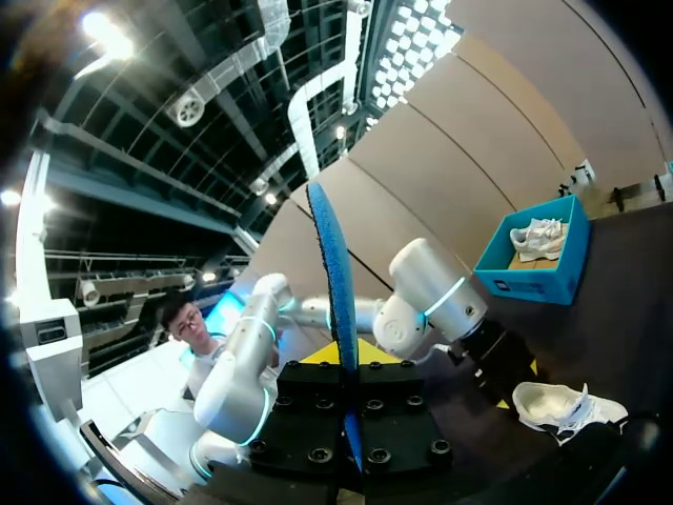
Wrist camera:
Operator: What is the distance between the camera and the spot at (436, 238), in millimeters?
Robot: Maybe 1958 mm.
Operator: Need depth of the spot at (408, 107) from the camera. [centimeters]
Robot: Around 166.8 cm.
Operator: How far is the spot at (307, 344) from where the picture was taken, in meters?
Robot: Estimated at 1.908 m.
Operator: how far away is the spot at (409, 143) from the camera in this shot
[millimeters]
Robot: The spot at (409, 143) sits about 1771 mm away.
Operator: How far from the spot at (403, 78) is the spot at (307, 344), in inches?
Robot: Just about 260.1 in.
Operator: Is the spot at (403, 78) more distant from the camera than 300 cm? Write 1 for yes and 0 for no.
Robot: 1
